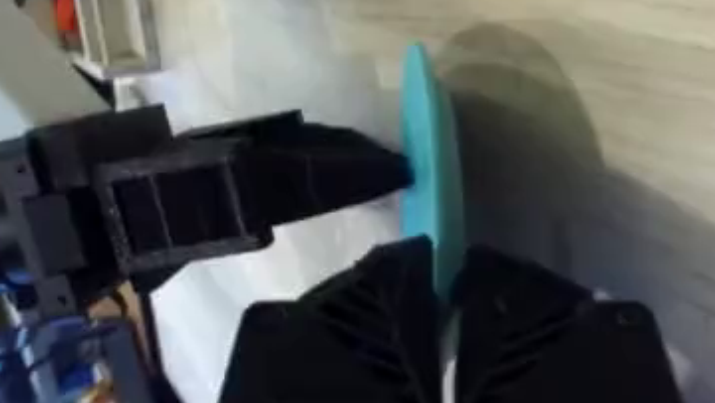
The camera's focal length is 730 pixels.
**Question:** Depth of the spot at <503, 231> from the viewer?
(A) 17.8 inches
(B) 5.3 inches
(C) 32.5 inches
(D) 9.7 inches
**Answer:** (D) 9.7 inches

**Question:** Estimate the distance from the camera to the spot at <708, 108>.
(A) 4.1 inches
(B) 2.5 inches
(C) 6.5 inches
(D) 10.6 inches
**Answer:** (C) 6.5 inches

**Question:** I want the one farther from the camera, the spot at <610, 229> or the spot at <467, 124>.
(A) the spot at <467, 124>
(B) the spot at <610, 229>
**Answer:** (A) the spot at <467, 124>

